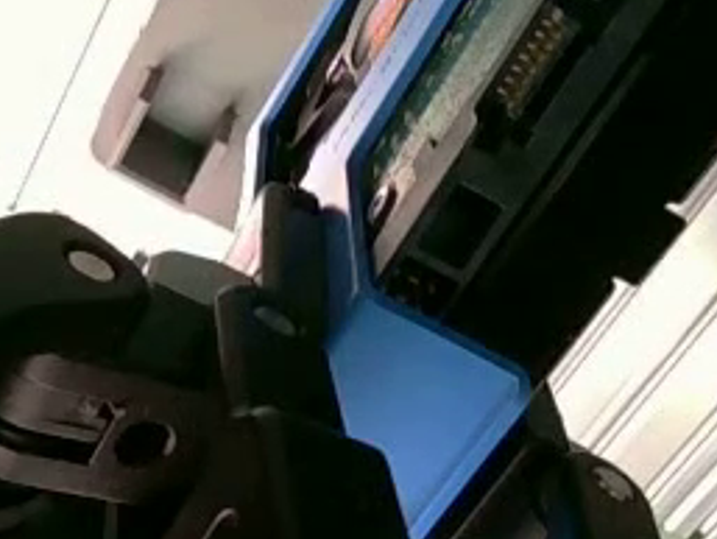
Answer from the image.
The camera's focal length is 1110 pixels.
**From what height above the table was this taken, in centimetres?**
Roughly 45.4 centimetres

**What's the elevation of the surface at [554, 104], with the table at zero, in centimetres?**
Roughly 33.2 centimetres

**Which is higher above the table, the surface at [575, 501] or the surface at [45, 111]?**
The surface at [575, 501]

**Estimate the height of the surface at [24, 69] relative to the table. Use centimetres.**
Roughly 0.0 centimetres

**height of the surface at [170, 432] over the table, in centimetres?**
Roughly 35.7 centimetres

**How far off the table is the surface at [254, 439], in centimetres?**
Roughly 37.2 centimetres

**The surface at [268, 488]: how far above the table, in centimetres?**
Roughly 37.8 centimetres

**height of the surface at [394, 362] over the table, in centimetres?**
Roughly 33.6 centimetres

